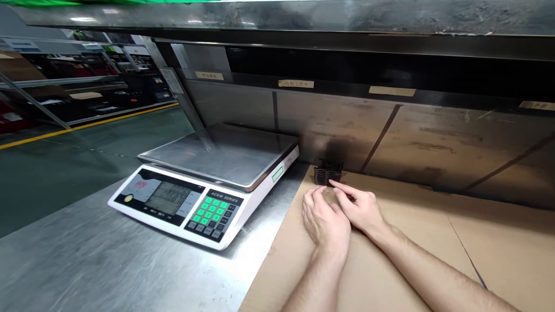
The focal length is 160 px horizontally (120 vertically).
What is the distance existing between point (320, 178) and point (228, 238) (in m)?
0.234

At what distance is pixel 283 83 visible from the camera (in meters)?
0.314

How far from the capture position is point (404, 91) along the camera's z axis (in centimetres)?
23.6

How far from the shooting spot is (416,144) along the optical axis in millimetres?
296

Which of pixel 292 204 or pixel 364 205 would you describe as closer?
pixel 364 205

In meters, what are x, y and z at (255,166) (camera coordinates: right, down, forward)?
(-0.039, 0.025, 0.309)

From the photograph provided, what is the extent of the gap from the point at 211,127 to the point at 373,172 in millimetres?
532

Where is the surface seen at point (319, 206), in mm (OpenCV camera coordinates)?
(80, 127, 288)

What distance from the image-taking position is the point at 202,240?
10.99 inches

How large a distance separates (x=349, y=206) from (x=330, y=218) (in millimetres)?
46

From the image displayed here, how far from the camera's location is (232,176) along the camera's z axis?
0.293m

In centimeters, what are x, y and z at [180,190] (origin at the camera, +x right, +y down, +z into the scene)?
(-17.3, 8.5, 33.4)

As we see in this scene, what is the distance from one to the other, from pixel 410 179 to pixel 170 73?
0.723m

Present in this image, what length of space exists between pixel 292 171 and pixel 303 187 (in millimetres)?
86

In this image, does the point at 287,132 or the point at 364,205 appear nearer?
the point at 364,205

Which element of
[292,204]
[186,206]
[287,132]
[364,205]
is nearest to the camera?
[364,205]

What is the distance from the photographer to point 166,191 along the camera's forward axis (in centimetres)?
34.3

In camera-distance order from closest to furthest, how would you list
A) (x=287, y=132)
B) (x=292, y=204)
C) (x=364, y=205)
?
(x=364, y=205)
(x=292, y=204)
(x=287, y=132)

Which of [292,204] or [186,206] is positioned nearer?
[186,206]

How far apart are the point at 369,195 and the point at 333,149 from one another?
19.2 centimetres

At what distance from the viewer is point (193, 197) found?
12.50 inches

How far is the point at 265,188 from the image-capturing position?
325 millimetres

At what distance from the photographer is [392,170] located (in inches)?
14.81
